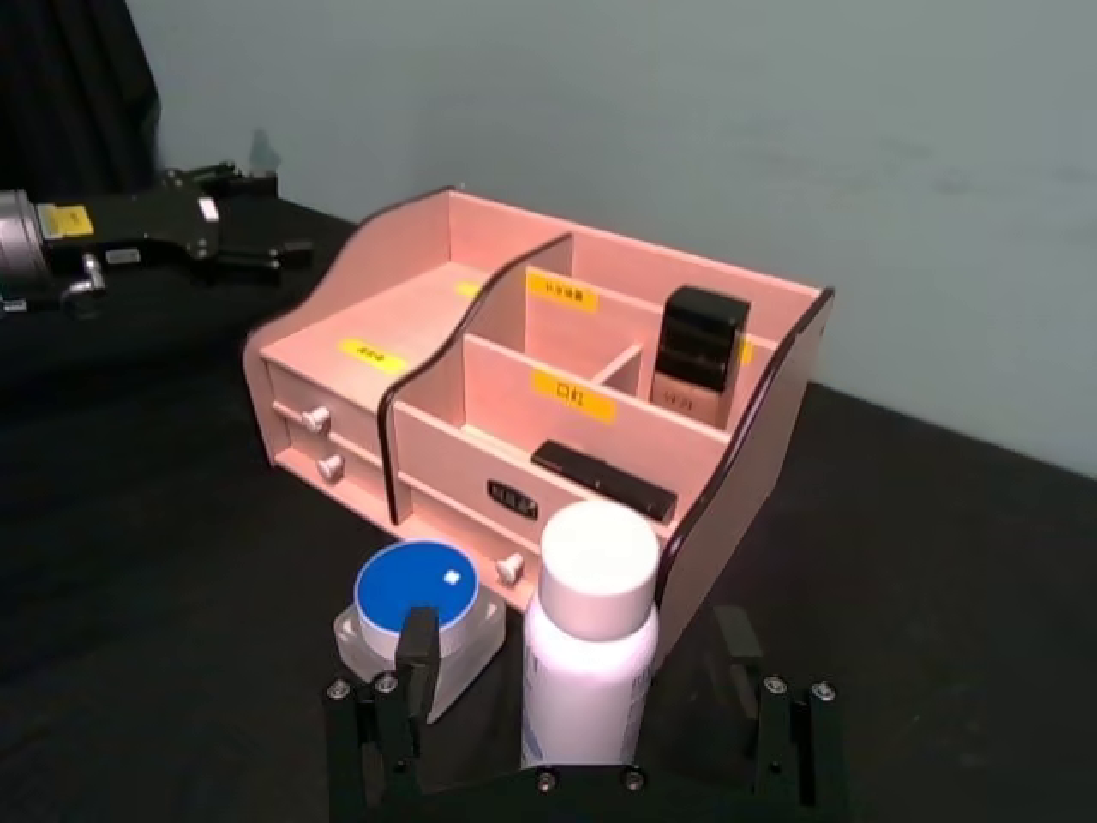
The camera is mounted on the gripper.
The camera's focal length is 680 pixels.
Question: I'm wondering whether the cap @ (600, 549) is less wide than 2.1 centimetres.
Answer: No.

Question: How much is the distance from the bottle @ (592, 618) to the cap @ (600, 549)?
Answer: 1.9 centimetres.

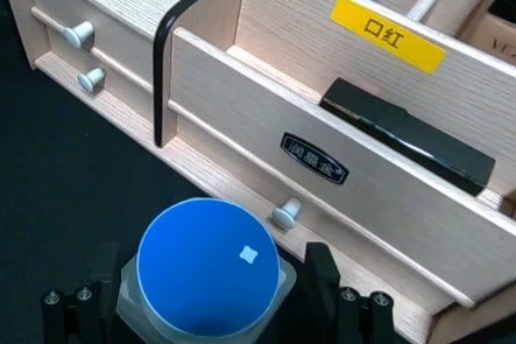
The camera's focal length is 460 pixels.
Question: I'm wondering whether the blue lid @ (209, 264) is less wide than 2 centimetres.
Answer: No.

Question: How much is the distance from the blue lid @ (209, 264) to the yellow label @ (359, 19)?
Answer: 12.1 centimetres.

